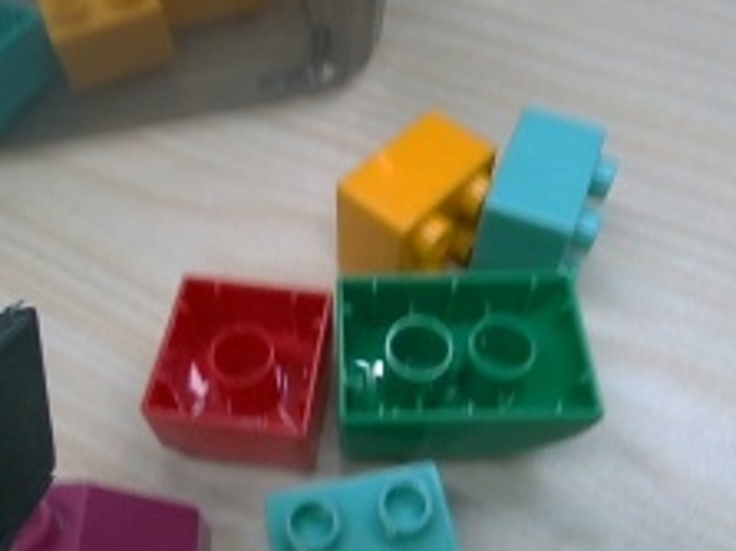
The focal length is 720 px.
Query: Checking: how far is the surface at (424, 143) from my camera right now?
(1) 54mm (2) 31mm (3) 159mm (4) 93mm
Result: (3)
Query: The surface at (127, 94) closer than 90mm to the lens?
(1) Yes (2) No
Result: (2)
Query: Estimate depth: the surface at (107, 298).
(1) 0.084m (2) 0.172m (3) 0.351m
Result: (2)
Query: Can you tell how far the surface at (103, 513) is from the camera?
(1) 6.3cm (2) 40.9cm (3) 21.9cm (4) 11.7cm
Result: (4)
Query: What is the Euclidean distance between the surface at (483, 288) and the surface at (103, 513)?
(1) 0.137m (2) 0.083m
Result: (2)
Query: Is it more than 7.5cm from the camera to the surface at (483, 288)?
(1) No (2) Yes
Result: (2)
